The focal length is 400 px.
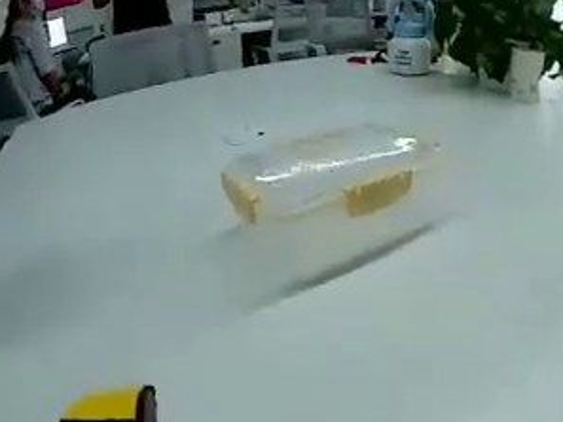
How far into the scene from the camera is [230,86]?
974 mm

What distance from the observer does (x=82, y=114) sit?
0.943 m

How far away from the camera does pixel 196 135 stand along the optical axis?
2.142 feet

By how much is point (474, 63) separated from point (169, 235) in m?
0.789

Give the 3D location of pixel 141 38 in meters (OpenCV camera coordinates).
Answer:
(-0.493, -0.551, 1.191)

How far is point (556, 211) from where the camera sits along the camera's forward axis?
0.351m

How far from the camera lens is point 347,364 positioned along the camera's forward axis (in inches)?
9.35

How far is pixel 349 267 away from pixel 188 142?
1.298 ft

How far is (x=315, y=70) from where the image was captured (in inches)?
41.83

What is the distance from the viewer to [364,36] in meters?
2.524

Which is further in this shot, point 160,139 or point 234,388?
point 160,139

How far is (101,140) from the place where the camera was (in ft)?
2.314

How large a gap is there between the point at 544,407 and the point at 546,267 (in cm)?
14.4

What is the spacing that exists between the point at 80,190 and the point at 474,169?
530 millimetres

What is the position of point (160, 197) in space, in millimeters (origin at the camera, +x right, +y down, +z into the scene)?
(-147, -15, 466)

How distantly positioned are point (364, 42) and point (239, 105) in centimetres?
206.7

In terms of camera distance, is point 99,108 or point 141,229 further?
point 99,108

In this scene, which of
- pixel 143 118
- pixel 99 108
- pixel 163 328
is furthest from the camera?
pixel 99 108

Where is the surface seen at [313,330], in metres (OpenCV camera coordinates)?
(0.020, 0.082, 0.267)

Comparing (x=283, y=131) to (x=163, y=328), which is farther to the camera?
(x=283, y=131)

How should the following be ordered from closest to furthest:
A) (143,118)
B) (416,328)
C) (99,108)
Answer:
(416,328) → (143,118) → (99,108)

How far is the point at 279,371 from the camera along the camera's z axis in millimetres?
240

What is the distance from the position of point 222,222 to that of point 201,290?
102 mm
